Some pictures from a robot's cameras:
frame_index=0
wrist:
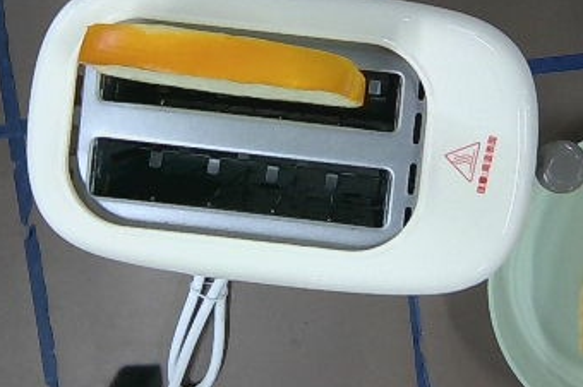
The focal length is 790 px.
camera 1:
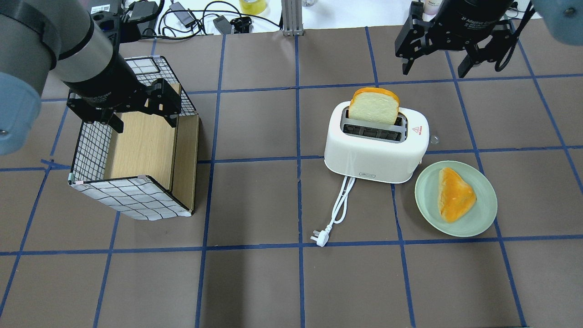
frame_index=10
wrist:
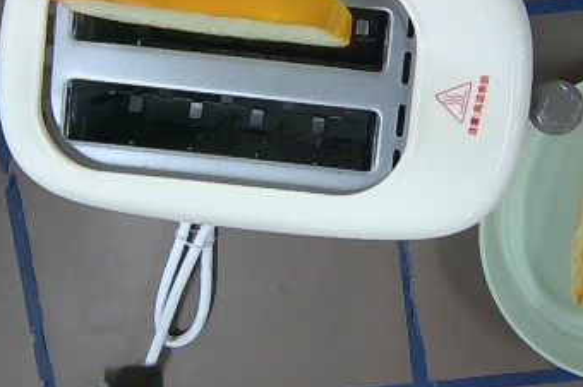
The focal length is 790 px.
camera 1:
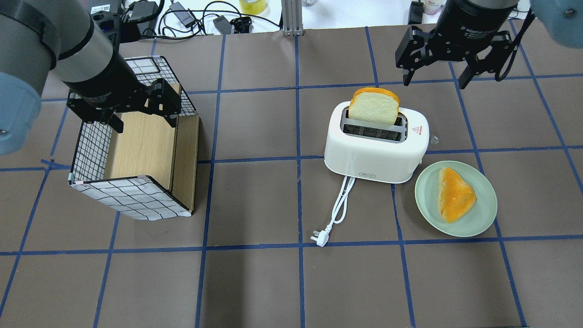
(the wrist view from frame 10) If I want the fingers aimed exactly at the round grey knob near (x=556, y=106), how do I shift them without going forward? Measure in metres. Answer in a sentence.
Shift 0.081 meters right and 0.033 meters up.
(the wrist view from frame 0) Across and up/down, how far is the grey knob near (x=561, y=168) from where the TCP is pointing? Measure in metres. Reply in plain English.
0.087 meters right and 0.004 meters up to line up with the grey knob near (x=561, y=168).
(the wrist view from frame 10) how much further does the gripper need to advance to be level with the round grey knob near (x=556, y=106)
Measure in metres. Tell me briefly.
Something like 0.188 meters.
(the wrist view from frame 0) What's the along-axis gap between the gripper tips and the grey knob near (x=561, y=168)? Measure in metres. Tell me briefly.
Roughly 0.199 meters.
